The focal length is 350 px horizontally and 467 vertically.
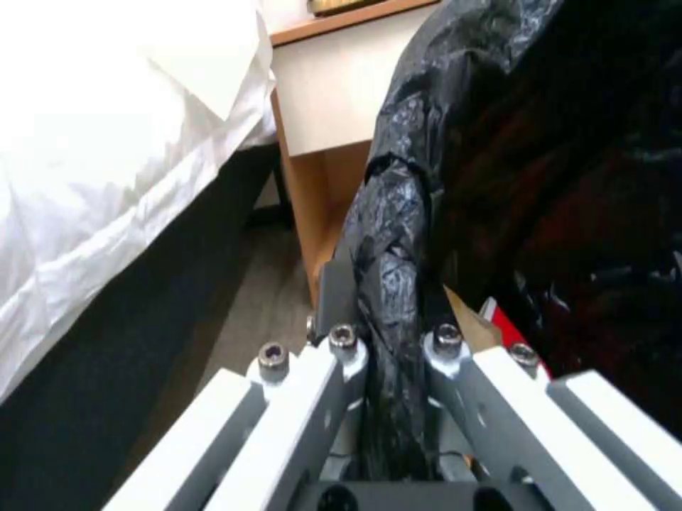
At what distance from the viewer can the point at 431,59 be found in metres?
0.117

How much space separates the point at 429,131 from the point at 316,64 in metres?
0.540

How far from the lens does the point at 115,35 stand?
1.088 ft

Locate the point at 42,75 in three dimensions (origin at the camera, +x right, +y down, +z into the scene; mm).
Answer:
(-220, -99, 255)

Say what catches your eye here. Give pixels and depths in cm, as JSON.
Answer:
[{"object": "black liner", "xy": [533, 143], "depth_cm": 17.5}]

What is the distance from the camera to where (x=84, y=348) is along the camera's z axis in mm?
326

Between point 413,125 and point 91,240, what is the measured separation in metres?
0.301

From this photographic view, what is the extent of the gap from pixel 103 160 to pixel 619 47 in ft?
1.177

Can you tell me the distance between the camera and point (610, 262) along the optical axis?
207 mm

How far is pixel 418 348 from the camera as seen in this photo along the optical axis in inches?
3.72

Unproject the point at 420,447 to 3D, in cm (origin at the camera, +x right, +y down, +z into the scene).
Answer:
(2.1, 3.8, 9.0)

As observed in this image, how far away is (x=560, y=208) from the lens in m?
0.200

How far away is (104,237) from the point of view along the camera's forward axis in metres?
0.310

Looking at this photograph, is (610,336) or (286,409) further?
(610,336)

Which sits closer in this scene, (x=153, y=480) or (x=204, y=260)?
(x=153, y=480)

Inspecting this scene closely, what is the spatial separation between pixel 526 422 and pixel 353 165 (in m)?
0.954

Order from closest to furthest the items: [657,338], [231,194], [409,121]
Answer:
[409,121] < [657,338] < [231,194]

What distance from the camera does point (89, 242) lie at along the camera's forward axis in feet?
0.968
